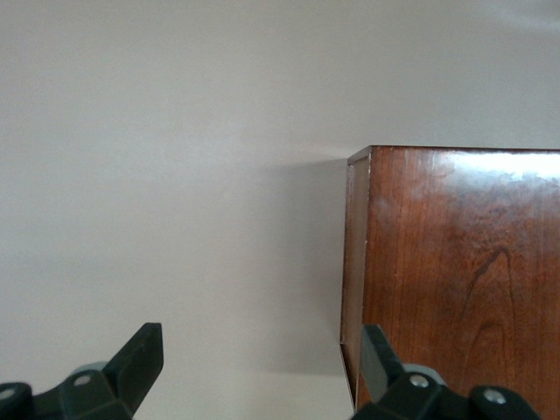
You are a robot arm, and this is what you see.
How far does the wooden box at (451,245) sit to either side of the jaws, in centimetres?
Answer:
Right: 20.7 cm.
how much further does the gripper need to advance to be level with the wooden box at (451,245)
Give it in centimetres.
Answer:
23.1 cm.
